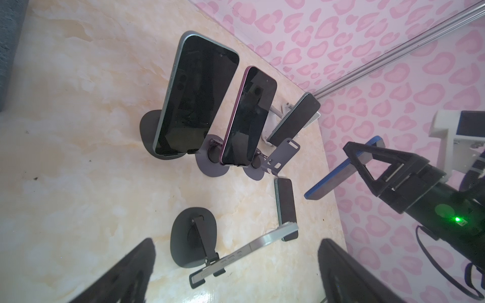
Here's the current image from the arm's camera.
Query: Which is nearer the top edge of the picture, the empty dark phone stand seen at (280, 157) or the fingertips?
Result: The empty dark phone stand seen at (280, 157)
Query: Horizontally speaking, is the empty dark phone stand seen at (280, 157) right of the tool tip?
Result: Yes
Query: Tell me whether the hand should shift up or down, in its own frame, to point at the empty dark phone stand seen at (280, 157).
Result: Down
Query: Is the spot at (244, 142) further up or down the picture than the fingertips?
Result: Up
